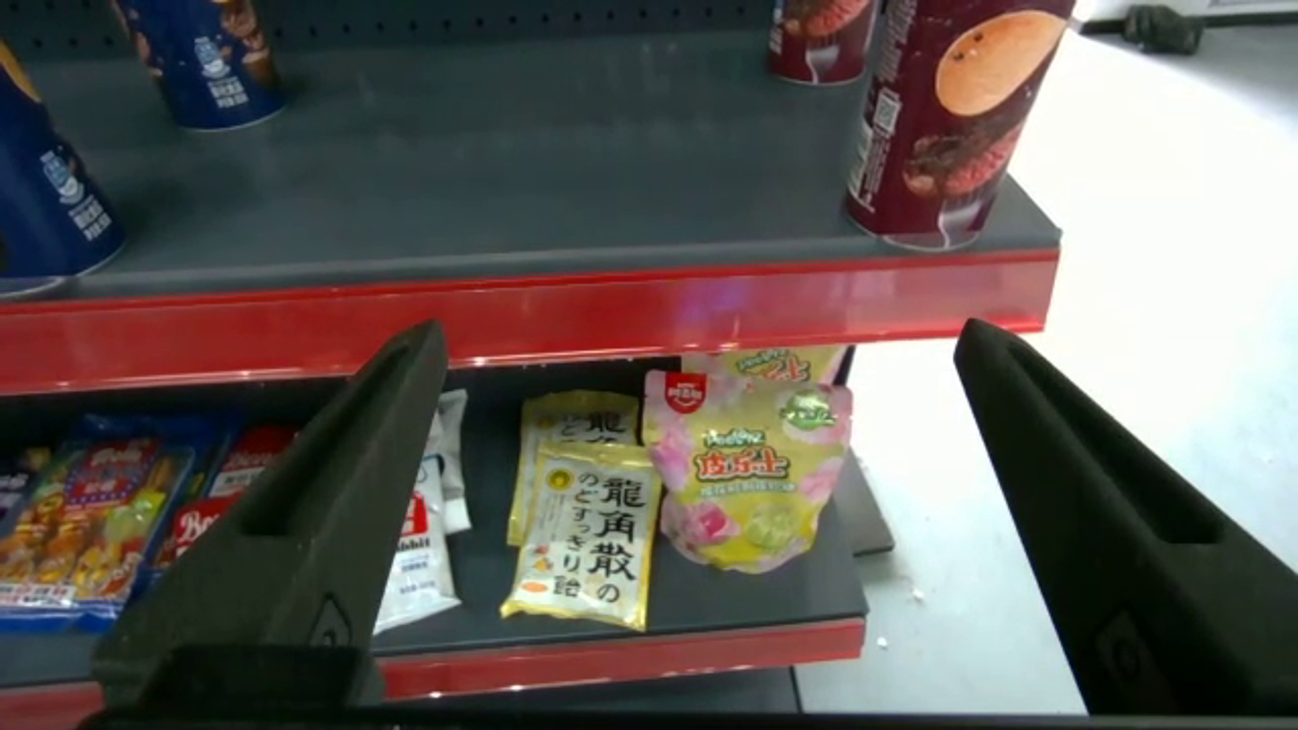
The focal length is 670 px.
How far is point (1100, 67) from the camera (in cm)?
241.4
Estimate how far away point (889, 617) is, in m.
1.164
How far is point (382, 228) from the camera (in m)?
0.326
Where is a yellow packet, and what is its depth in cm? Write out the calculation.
Location: (587, 534)
Endpoints: (573, 617), (594, 446)
Apparent size = √((594 − 573)² + (617 − 446)²) = 172 px
True size ≈ 18.2 cm
Distance = focal length × true size / apparent size = 670 × 18.2 / 172 = 70.9 cm
